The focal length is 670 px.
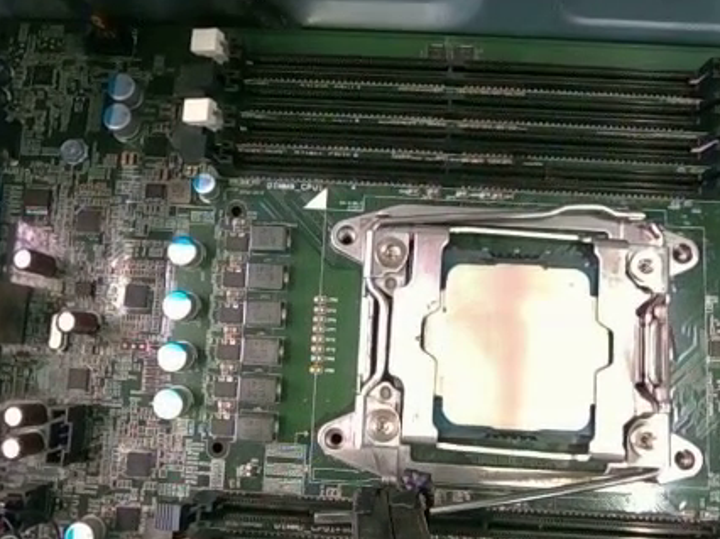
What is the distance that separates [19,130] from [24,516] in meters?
0.110

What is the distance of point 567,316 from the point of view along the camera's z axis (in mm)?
181

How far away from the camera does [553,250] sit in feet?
0.618

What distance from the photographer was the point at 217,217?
7.60 inches

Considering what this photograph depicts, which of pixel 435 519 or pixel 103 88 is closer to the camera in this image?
pixel 435 519

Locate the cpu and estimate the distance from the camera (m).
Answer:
[511,352], 0.179 m

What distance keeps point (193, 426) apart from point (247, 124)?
8.7cm

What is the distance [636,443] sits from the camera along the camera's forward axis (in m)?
0.178

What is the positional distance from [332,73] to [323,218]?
1.68 inches

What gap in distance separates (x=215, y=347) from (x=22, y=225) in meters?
0.068

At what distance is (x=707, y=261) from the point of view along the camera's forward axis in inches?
7.50

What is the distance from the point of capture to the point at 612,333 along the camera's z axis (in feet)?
0.594

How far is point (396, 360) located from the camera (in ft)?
0.595

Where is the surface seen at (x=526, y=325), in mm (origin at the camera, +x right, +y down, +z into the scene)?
(44, 15, 180)

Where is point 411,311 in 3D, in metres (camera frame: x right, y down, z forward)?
(0.014, 0.011, 0.183)

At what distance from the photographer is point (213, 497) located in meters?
0.176
